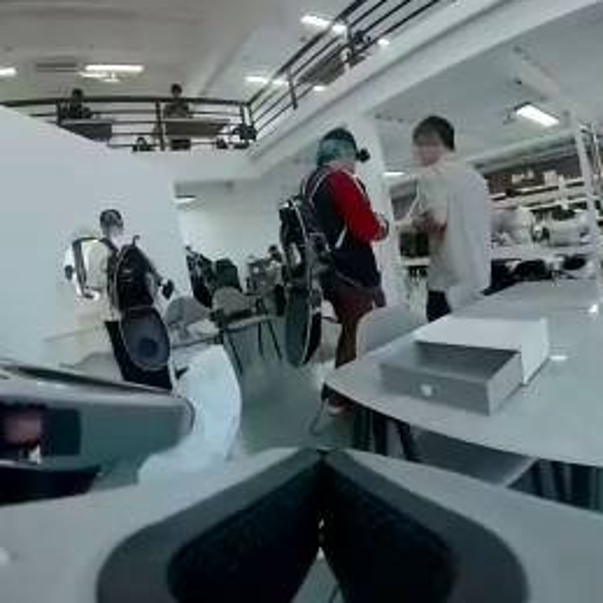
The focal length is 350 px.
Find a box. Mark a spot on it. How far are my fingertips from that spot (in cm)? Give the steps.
Where the fingertips would meet: pixel (311, 445), depth ≈ 10.7 cm
Box: pixel (462, 380), depth ≈ 52.8 cm
Ahead = object depth − fingertip depth = 52.8 − 10.7 = 42.1 cm
Right of the fingertips ≈ 21.1 cm
Down from the fingertips ≈ 10.6 cm
Straight-line distance = √(ahead² + right² + down²) = √(42.1² + 21.1² + 10.6²) = 48.3 cm
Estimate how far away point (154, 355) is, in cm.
245.4
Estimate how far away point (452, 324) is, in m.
0.765
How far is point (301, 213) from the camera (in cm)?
168.1
